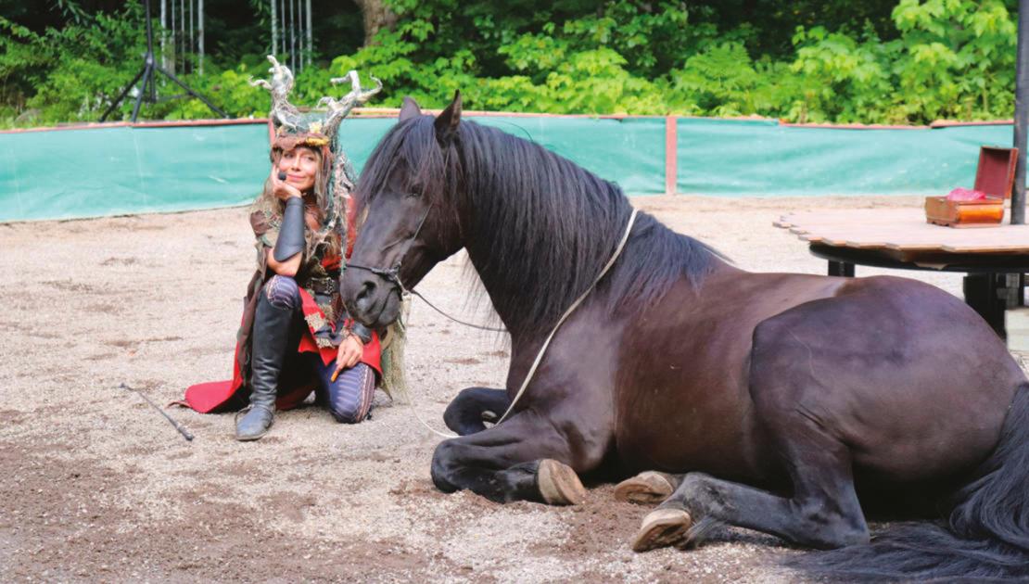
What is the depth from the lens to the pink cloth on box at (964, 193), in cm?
488.3
